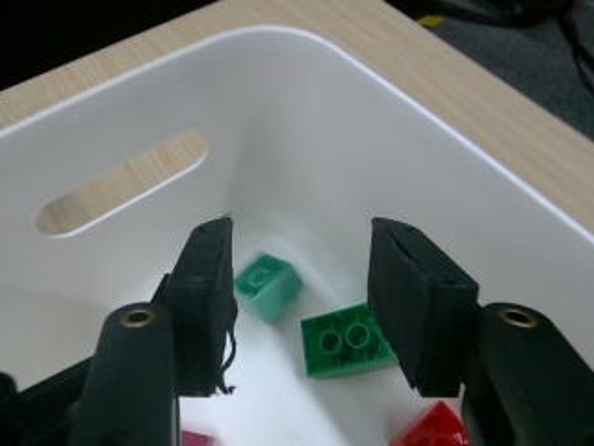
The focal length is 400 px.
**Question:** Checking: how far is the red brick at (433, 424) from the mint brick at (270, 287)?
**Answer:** 0.107 metres.

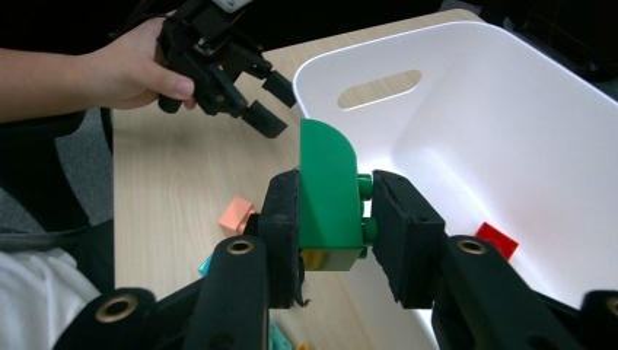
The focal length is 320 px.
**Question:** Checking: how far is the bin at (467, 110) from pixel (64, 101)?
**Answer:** 0.384 metres.

